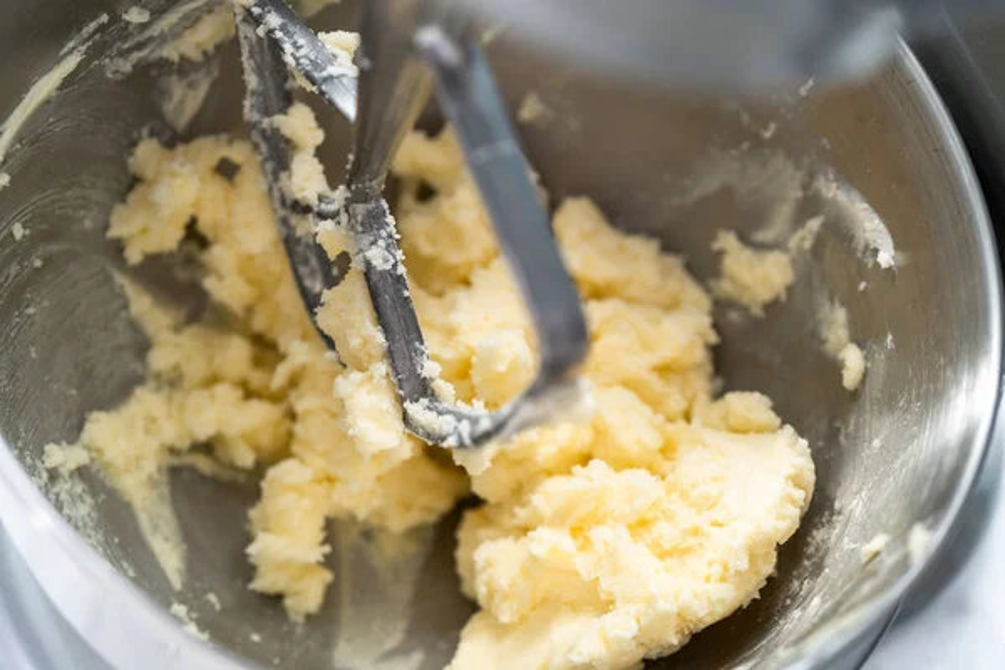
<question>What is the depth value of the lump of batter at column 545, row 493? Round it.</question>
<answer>33 cm.</answer>
